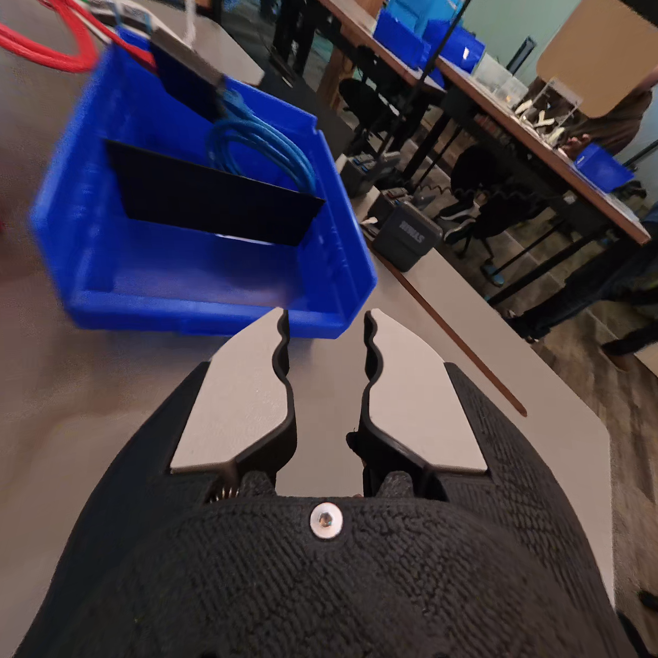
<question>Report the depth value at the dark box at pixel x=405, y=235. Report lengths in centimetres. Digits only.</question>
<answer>39.6</answer>
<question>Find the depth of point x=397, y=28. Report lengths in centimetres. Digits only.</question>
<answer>137.4</answer>
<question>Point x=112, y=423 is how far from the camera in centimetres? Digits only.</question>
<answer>18.8</answer>
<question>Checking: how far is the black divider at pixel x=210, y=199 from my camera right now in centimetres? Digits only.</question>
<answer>27.5</answer>
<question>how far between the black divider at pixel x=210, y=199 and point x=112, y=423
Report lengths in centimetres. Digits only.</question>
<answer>21.3</answer>
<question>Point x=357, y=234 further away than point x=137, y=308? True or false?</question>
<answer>True.</answer>
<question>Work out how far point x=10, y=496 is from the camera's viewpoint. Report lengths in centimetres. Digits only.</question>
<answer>15.2</answer>
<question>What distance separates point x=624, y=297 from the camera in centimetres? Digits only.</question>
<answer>295.9</answer>
